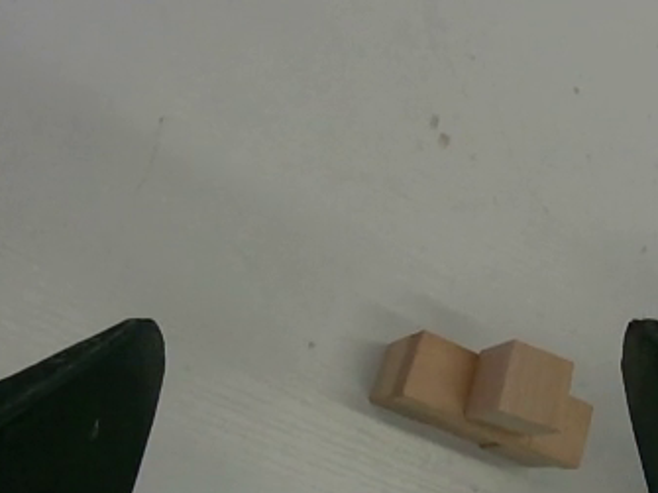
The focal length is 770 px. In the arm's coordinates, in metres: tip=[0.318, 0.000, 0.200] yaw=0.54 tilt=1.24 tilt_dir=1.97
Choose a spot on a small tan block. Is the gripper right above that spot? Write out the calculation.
Small tan block: at (521, 385)
Where the gripper would land: (226, 462)
Offset right in the picture ≈ 0.104 m
Offset up in the picture ≈ 0.027 m
Picture right, in the arm's axes = (cos(yaw), sin(yaw)) = (cos(0.54), sin(0.54)) = (0.858, 0.514)
Picture up, in the arm's axes = (-sin(yaw), cos(yaw)) = (-0.514, 0.858)
Move = offset right * picture right + offset up * picture up = 0.104 * (0.858, 0.514) + 0.027 * (-0.514, 0.858) = (0.075, 0.077) m
New position = tip + move = (0.318, 0.000) + (0.075, 0.077) = (0.393, 0.077) m
Distance to move = sqrt(0.075^2 + 0.077^2) = 0.107 m
Lined up (within 0.02 m)? 0.107 >= 0.02, so no
